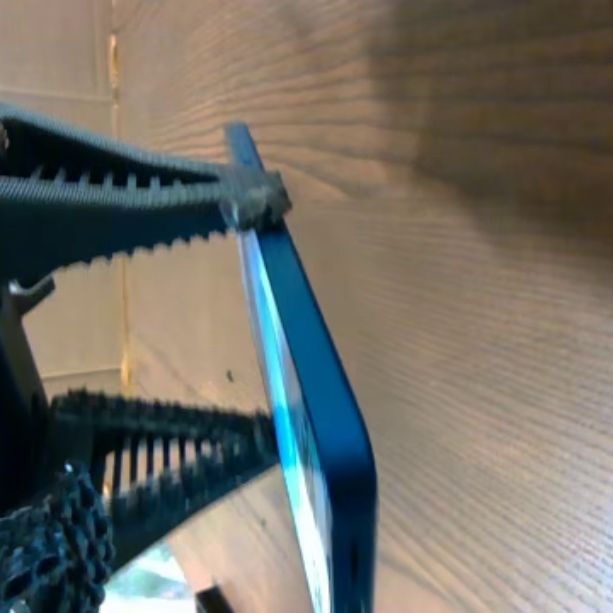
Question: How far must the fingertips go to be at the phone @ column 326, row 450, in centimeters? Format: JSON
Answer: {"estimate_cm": 3.1}

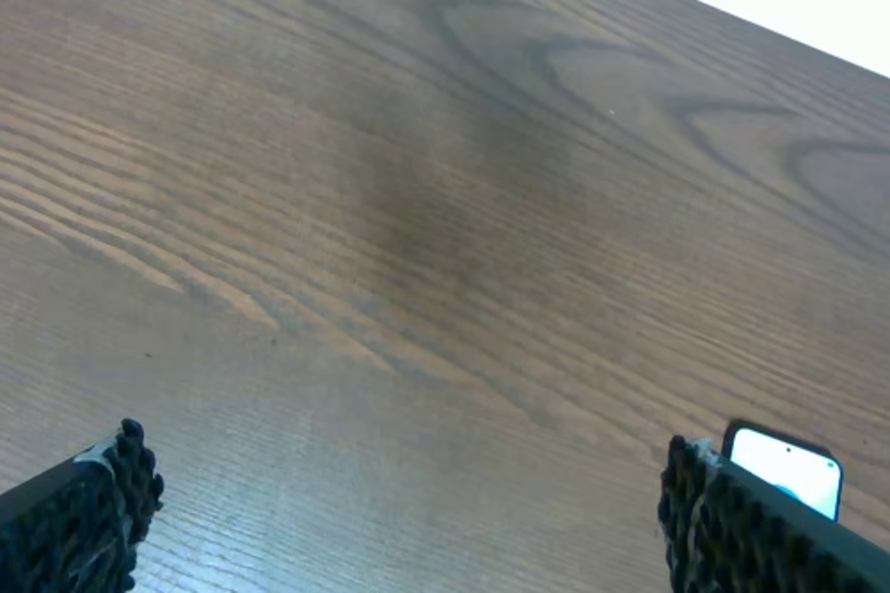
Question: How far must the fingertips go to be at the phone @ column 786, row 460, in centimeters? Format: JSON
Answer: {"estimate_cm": 35.8}

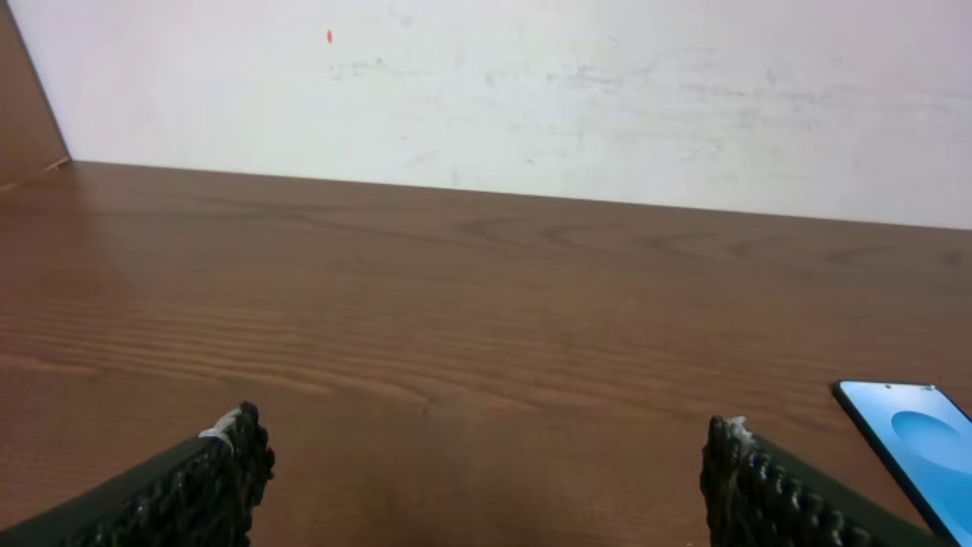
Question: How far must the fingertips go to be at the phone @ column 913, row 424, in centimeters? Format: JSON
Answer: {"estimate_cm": 36.1}

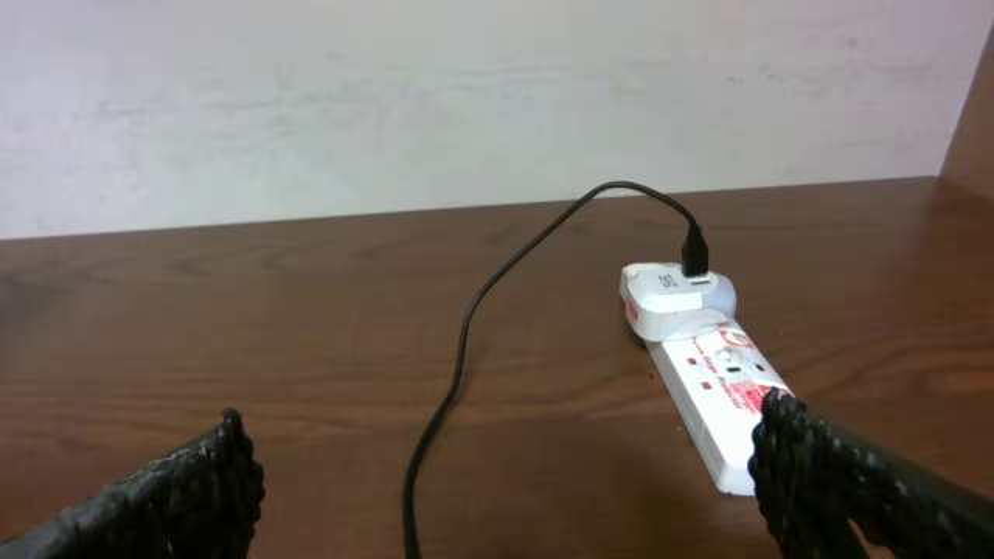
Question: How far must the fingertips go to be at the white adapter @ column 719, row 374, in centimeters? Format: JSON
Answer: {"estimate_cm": 24.9}

